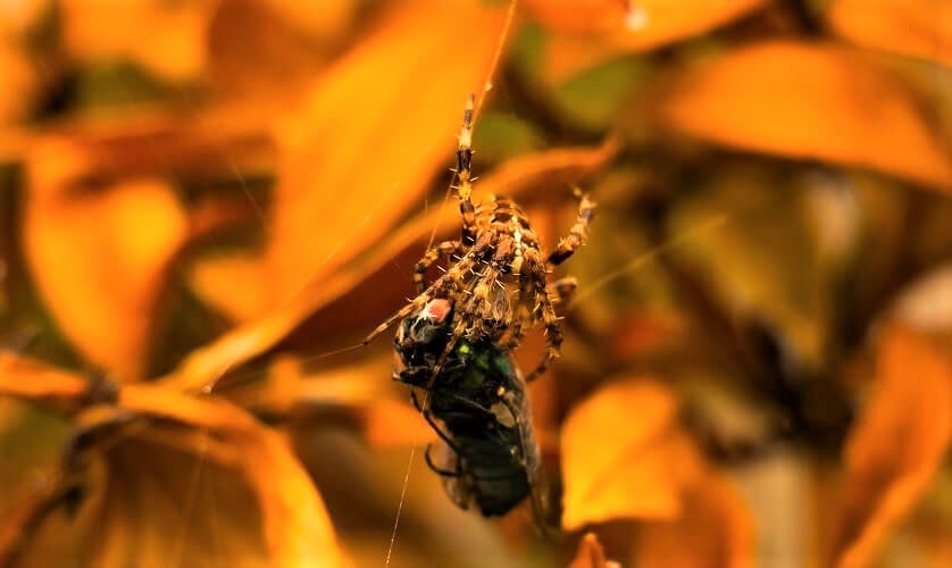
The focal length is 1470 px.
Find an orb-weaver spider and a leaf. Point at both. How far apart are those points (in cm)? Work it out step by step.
Orb-weaver spider: at (497, 268), depth ≈ 8.4 cm
Leaf: at (376, 258), depth ≈ 9.8 cm
Gap in the image plane ≈ 0.8 cm
Depth gap = 9.8 − 8.4 = 1.4 cm
Straight-line distance = √(gap in the image plane² + depth gap²) = √(0.8² + 1.4²) = 1.6 cm
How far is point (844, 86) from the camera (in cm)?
11.2
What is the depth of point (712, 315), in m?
0.124
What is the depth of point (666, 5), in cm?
10.6
